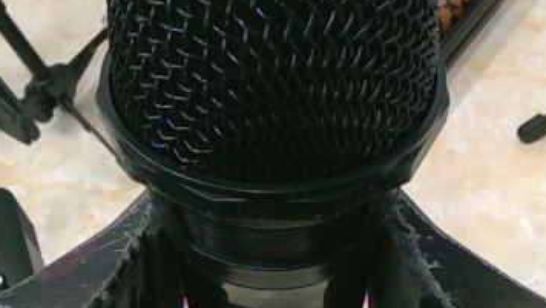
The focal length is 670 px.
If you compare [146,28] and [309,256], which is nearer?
[146,28]

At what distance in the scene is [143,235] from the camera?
106 millimetres

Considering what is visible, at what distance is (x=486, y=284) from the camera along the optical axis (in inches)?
3.42

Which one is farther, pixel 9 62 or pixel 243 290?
pixel 9 62

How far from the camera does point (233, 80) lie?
80 mm

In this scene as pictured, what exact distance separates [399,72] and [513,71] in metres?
0.431

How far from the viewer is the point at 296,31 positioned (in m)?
0.077

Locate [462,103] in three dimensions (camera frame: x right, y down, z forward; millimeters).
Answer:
(138, -37, 478)

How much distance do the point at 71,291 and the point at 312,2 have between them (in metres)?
0.047

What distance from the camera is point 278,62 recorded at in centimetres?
7.8

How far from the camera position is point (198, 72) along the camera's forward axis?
3.17 inches

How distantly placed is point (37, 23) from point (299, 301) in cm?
65.5

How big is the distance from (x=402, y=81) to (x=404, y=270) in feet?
0.087

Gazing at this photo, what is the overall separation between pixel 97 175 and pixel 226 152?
0.468 m

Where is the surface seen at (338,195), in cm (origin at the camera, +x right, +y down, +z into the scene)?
(0.9, 0.5, 8.9)

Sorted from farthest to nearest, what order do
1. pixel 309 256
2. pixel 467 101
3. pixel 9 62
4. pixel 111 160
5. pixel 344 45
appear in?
pixel 9 62
pixel 111 160
pixel 467 101
pixel 309 256
pixel 344 45

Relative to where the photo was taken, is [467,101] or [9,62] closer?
[467,101]

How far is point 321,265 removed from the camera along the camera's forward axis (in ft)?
0.344

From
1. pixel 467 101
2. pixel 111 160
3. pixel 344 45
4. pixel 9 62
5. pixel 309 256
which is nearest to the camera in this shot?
pixel 344 45

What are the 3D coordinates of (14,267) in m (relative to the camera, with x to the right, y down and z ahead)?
(-0.078, 0.034, 0.207)

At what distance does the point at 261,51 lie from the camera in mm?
78

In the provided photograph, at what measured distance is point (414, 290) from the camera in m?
0.086
